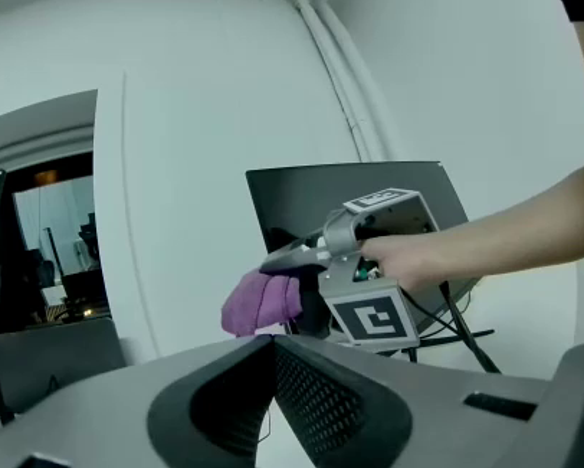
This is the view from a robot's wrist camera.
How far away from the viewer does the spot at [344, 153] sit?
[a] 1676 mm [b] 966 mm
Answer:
b
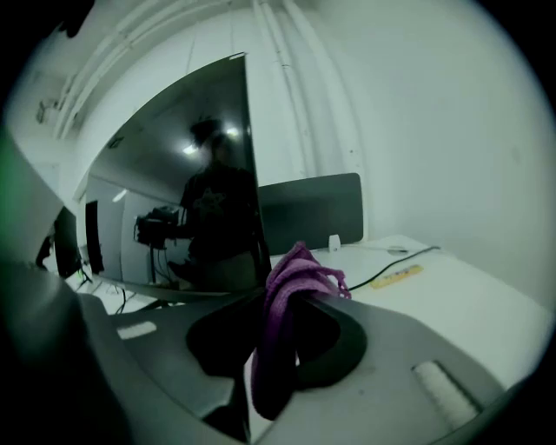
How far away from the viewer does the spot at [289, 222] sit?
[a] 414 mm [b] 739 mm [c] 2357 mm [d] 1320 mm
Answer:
a
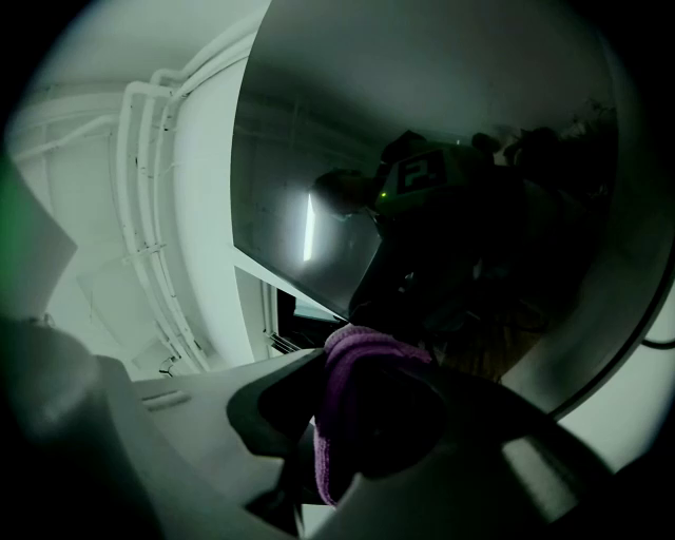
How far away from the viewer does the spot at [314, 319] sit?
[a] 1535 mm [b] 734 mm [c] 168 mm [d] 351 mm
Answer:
a
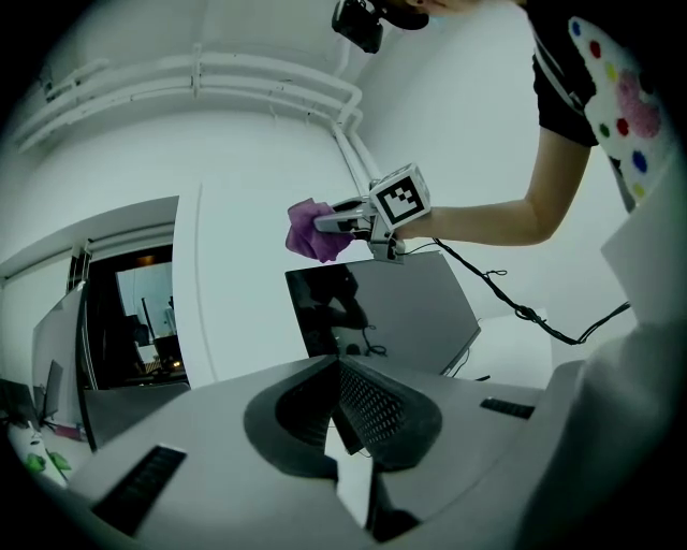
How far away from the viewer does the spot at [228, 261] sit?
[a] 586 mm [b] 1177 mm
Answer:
a
